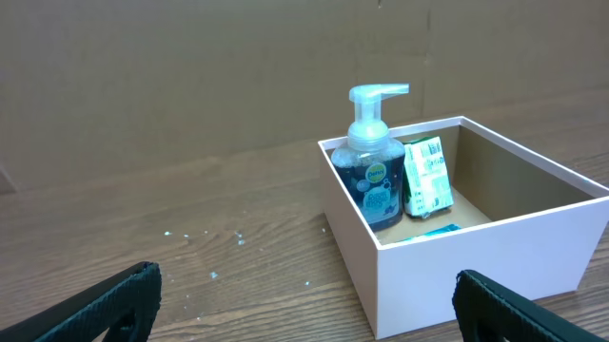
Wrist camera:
Question: How far does the bottle located at [375, 180] lie from the point of view of this shot? Answer in cm.
Answer: 32.6

Question: How far does the packet located at [425, 178] lie from the point of view of this shot? Answer in cm.
Answer: 36.2

Question: How far does the container located at [476, 256] lie from the point of view of this shot? Answer in cm.
Answer: 21.9

Question: Looking at the image, how far left or right of the fingertips is the packet located at [425, 178]? Answer in cm.
Answer: right 14.1

Question: In this picture, the bottle located at [375, 180] is left of the gripper or right?
Answer: right

Question: How much do the fingers need to go left or right to get in line with the container located at [476, 256]? Answer in cm.
Answer: right 12.2

